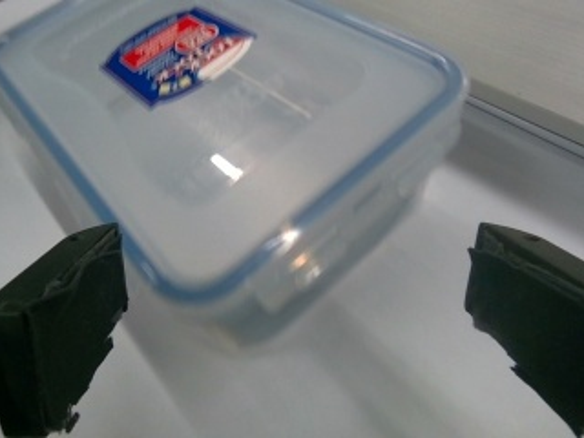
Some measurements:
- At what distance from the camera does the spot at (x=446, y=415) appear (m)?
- 0.139 metres.
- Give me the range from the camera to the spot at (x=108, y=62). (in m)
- 0.158 metres.
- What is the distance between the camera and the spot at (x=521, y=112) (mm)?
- 197 millimetres.
